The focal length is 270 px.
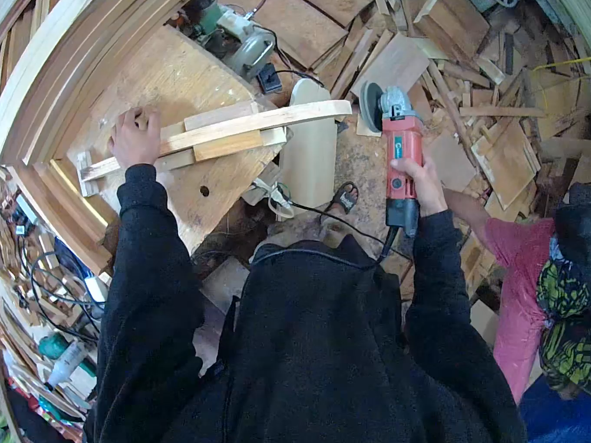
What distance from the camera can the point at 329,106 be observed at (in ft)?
1.290

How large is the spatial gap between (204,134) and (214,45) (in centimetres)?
51.8

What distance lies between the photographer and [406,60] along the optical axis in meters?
0.982

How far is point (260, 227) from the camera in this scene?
124.8cm

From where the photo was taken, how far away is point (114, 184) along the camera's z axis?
0.446m

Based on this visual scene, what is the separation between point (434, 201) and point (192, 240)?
425mm

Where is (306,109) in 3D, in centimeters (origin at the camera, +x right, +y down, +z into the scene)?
(1.8, -17.2, 38.7)

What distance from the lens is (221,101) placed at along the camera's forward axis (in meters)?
0.417

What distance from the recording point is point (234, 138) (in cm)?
40.1

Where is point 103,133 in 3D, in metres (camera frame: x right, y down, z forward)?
(-0.392, -0.175, 0.418)

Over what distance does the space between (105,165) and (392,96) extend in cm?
53.6

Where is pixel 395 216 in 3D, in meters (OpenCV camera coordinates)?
(0.162, -0.006, 0.411)

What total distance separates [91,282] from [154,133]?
0.356 m

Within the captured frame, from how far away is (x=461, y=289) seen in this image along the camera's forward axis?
0.349 m

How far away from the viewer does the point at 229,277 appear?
98.4cm

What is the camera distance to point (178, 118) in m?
0.420
